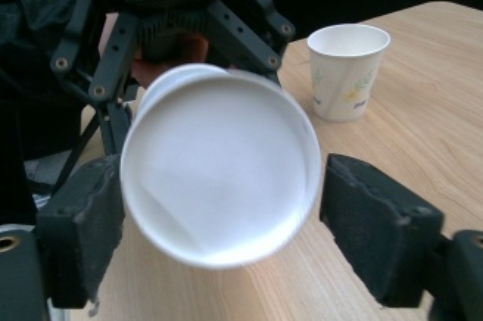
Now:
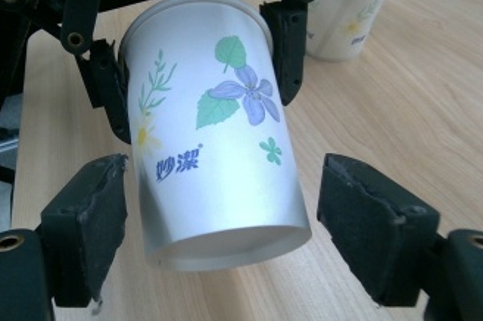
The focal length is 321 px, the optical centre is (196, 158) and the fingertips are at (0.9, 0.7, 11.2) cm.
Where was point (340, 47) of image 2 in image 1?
[345, 111]
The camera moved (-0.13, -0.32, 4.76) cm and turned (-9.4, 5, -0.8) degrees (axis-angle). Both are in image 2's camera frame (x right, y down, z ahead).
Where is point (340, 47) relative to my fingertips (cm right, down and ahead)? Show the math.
In image 1: (345, 111)
Lens distortion: small
Corrected for the turn = (345, 111) rotated by (9.4, -5, 0.8) degrees = (318, 60)
Parallax in x = 318 − 340 = -22 px
Pixels from centre = 318 − 196 = 122 px
Depth = (focal length × move right − pixels from centre × move ahead) / parallax = (321 × (-0.13) − 122 × 4.76) / (-22) = (-41.73 − 580.72) / (-22) = -622.45 / (-22) = 28.3 cm
Right of the camera ≈ 12.8 cm
Down from the camera ≈ -9.9 cm
From the fingertips = (right, down, depth) − fingertips = (12.8, -9.9, 28.3) − (0.9, 0.7, 11.2) = (11.9, -10.6, 17.1) cm
Between the fingers? no
